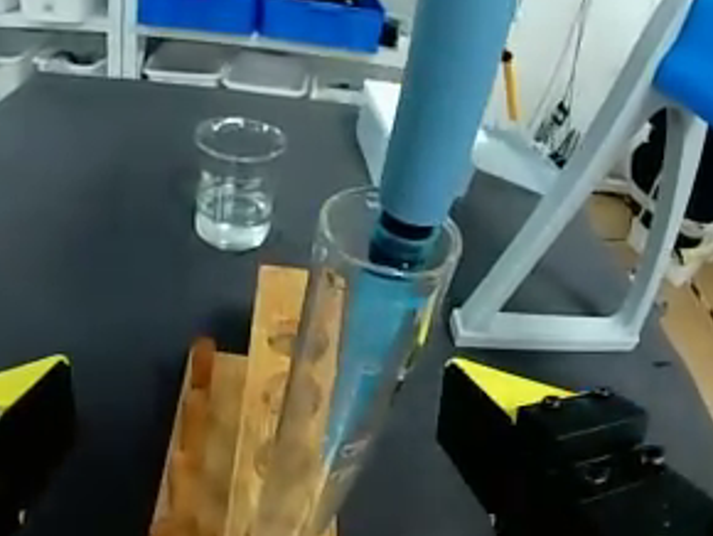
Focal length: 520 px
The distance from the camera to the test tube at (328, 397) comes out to 8.4 cm.
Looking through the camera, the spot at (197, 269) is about 35.8 cm away.
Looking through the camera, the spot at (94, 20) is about 150.0 cm away.
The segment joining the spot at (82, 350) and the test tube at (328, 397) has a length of 25.1 cm.
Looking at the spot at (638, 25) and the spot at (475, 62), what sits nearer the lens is the spot at (475, 62).
